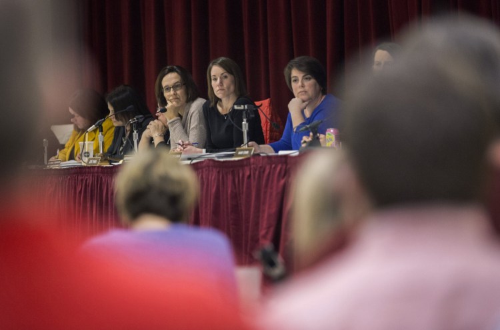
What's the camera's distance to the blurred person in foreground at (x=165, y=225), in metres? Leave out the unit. 3.602
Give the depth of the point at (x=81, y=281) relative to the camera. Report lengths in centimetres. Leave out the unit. 242.0
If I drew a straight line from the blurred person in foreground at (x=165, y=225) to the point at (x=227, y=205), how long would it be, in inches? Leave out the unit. 66.8
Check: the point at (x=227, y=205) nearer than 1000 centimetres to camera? yep
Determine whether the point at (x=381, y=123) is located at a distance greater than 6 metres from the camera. nope
